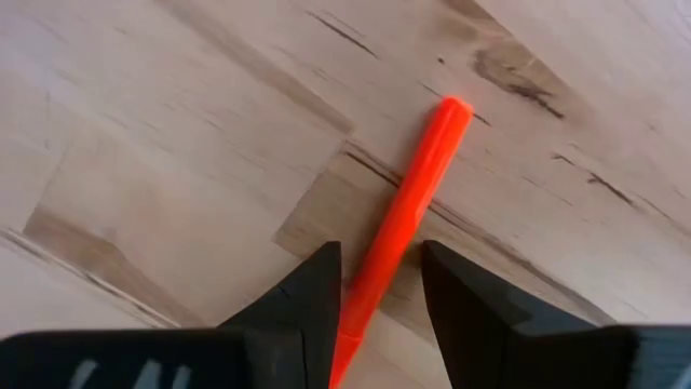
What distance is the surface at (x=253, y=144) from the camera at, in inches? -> about 4.0 inches
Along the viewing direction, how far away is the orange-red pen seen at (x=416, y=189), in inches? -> about 3.9 inches
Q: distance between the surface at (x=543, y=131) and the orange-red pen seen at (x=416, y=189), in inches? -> about 1.7 inches
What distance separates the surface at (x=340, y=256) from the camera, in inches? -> about 4.1 inches
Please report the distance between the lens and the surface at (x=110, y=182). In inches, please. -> about 4.1 inches
